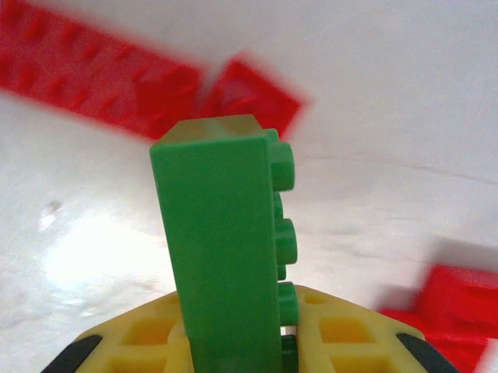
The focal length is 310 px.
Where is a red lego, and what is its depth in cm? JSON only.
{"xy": [59, 62], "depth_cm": 9.5}
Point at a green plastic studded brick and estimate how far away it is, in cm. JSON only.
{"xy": [222, 169], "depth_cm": 5.4}
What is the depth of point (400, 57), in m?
0.138
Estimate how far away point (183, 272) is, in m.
0.061
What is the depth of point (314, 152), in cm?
14.1
